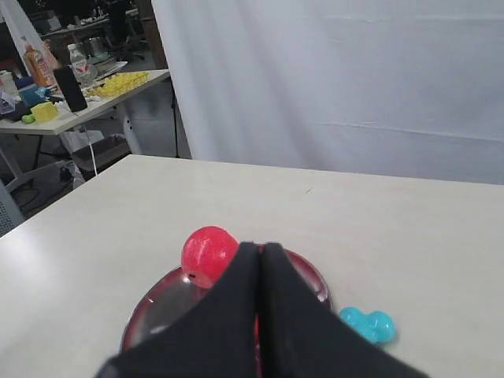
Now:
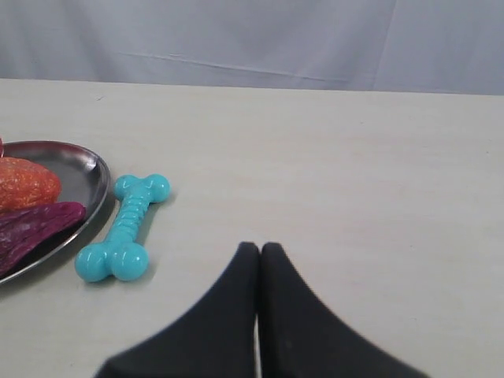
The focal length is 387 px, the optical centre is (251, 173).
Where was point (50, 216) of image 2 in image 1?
hidden
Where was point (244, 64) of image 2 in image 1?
[449, 130]
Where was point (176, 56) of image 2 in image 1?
[372, 125]
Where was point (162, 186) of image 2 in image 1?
[387, 326]
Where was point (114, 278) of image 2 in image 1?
out of view
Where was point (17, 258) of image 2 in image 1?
out of view
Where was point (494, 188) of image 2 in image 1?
out of view
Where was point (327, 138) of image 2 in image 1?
out of view
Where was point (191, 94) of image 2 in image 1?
[399, 188]
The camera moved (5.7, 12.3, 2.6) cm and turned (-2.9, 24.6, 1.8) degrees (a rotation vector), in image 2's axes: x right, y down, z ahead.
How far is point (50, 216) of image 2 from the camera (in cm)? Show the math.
Match in image 1: hidden, so can't triangulate
Depth by eye ≈ 37.8 cm
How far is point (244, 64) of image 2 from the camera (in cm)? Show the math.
Match in image 1: (449, 130)
Lens distortion: small
Without the rotation = (449, 130) rotated by (2.9, -24.6, -1.8) degrees = (267, 112)
Disparity in y = 112 − 64 = 48 px
Pixels from centre = 112 − 173 = -61 px
Depth = (focal length × move down − pixels from centre × move ahead) / disparity = (387 × 12.3 − (-61) × 2.6) / 48 = (4760.1 − (-158.6)) / 48 = 4918.7 / 48 = 102.5 cm
